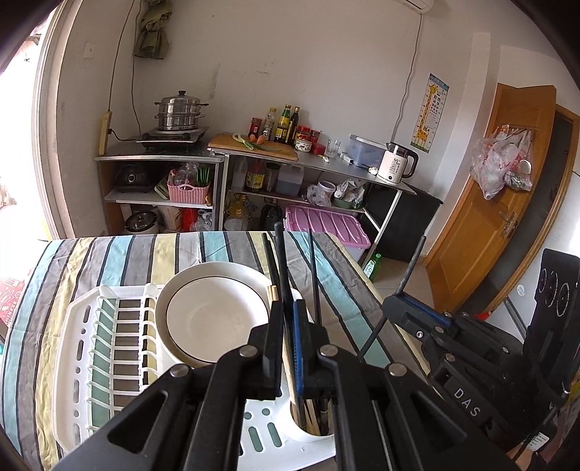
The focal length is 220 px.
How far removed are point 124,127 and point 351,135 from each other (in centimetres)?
145.0

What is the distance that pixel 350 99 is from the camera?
1.208 metres

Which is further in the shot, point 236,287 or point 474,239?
point 474,239

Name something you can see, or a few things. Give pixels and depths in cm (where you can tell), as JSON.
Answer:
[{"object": "kettle", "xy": [395, 167], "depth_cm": 108.4}, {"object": "pink-lidded bin", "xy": [326, 225], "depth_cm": 140.3}, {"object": "white bowl", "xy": [214, 315], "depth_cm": 25.5}, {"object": "black chopstick", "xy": [281, 261]}, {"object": "dish rack", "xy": [78, 362]}, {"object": "striped cloth", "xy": [120, 254], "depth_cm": 34.4}]

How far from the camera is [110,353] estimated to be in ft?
0.660

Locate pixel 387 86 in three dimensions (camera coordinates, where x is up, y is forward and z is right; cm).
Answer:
(115.1, 114.3, 71.5)

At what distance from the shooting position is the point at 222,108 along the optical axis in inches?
45.79

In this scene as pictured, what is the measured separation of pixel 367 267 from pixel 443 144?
4.330ft

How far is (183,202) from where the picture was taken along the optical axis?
41.26 inches

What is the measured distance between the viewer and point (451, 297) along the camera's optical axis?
129.7 cm

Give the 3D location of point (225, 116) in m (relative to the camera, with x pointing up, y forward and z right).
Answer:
(0.840, 1.199, -0.386)

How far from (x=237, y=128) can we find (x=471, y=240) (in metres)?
1.836

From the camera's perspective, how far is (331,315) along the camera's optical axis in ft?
1.191

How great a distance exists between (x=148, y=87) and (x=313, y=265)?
1.516 m

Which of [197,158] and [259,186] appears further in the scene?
[259,186]

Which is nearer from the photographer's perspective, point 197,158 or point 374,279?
point 197,158

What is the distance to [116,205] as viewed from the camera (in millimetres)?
1069

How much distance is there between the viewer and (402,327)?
13.3 cm
